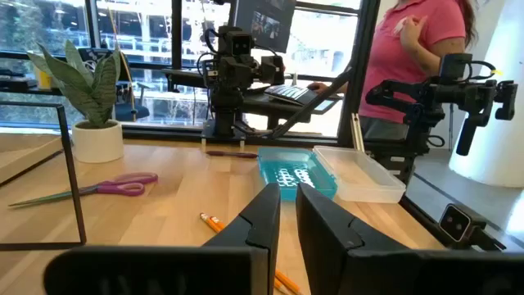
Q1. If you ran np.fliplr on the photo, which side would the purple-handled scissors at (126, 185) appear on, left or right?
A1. right

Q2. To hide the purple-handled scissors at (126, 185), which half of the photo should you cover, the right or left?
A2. left

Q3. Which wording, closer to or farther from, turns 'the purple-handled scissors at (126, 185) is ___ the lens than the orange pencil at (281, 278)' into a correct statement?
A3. farther from

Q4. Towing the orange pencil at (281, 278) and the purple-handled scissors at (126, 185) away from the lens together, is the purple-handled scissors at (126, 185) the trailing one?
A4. no

